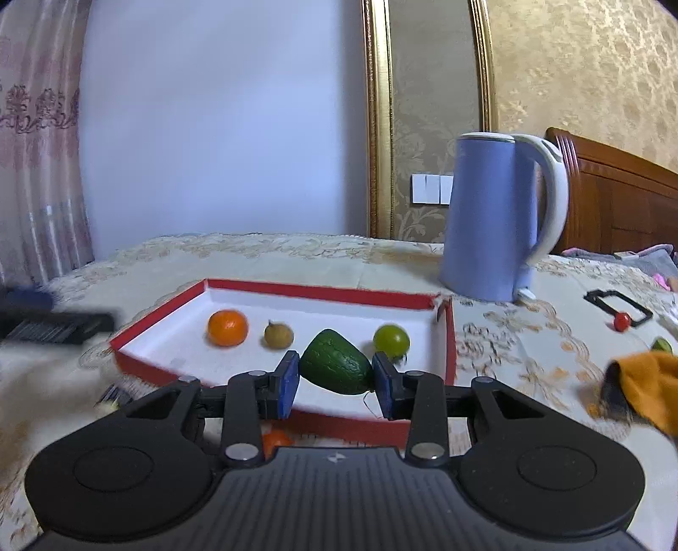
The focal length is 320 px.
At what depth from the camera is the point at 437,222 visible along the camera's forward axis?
0.938 meters

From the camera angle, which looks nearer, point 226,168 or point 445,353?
point 445,353

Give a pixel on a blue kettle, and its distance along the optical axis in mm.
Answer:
(492,221), 376 mm

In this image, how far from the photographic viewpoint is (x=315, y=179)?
3.293 feet

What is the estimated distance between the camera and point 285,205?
1.039 m

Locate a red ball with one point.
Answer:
[621, 320]

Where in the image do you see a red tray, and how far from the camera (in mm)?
(322, 293), 380 mm

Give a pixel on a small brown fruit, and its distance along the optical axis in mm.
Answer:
(279, 335), 304 mm

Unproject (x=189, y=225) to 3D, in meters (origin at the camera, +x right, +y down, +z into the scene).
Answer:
(-0.543, -0.212, 1.076)

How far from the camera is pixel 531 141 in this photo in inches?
12.18

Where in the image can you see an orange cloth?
[644, 386]

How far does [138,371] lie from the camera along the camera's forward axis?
25.2 cm

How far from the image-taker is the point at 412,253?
61.6 centimetres

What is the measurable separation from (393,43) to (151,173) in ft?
3.176

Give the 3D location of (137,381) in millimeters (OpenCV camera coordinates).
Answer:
(-197, 98, 259)

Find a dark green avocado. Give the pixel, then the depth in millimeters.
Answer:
(337, 363), 128 millimeters

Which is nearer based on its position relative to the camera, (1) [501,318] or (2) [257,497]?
(2) [257,497]

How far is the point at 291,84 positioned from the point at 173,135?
466 mm

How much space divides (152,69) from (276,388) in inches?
52.59

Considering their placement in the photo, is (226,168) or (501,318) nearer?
(501,318)

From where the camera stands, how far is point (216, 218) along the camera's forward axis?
1064 mm

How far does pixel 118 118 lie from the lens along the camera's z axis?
3.040 ft

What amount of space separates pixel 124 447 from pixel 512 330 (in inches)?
14.88
